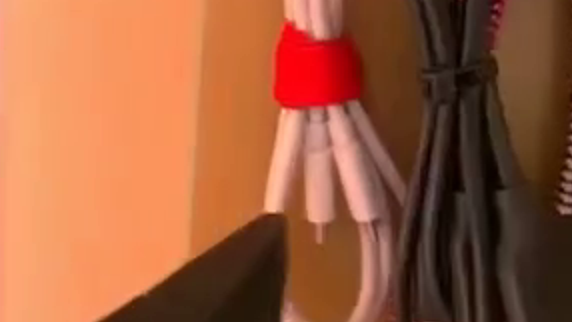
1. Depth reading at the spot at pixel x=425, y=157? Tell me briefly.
About 137 mm from the camera.
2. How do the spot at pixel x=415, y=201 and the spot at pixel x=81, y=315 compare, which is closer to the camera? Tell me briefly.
Going with the spot at pixel x=415, y=201.
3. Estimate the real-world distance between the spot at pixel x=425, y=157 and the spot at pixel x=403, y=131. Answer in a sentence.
They're about 22 mm apart.
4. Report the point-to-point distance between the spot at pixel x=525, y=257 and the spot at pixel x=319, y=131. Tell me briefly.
53 mm or so.
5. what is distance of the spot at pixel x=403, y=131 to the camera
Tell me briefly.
158 mm.
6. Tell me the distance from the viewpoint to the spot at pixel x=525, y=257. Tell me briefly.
130 mm, roughly.
